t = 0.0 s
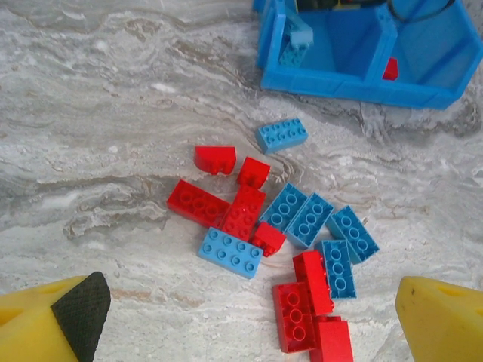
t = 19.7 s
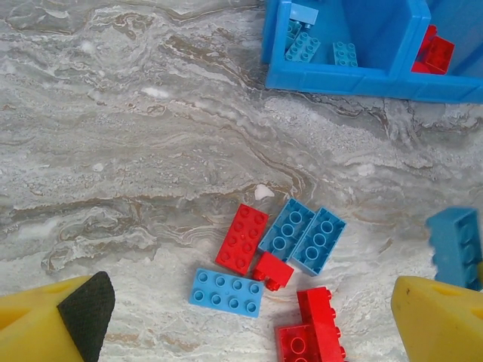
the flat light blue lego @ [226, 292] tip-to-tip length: 6.3 centimeters
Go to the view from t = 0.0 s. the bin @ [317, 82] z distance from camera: 40.7 centimeters
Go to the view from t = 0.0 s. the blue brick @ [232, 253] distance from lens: 31.3 centimeters
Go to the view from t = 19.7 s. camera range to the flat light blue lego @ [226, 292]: 26.8 centimeters
